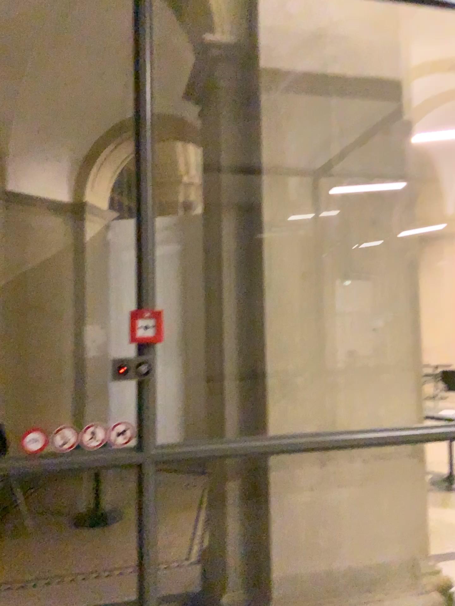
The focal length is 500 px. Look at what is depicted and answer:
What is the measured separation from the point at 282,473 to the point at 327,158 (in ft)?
5.55

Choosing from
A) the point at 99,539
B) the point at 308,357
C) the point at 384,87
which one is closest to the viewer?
the point at 308,357

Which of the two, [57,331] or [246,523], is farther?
[246,523]

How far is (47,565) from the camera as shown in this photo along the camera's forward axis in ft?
11.5

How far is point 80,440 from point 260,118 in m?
1.82

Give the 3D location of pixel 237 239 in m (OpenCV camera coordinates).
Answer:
(0.06, -0.31, 2.75)

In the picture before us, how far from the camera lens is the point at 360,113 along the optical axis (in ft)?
9.23

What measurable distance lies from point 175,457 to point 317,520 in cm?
101

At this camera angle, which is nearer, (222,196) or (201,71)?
(222,196)

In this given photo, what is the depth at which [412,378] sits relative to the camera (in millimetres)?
2840

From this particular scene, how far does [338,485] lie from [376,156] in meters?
1.81

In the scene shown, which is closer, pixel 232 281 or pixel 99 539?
pixel 232 281

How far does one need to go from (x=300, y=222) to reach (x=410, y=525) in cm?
180

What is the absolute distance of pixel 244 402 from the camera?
2.72 m

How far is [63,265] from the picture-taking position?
203cm

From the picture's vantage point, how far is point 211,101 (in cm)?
289

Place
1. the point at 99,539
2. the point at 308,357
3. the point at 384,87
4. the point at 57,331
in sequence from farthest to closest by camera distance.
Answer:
the point at 99,539, the point at 384,87, the point at 308,357, the point at 57,331

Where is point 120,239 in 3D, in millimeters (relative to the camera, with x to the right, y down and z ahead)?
(-443, -241, 2113)

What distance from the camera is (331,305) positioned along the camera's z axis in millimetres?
2699

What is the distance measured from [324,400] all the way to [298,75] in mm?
1750

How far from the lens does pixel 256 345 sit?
266cm

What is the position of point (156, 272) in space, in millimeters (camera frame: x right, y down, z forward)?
(-291, -100, 2088)

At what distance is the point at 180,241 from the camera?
2.16 meters
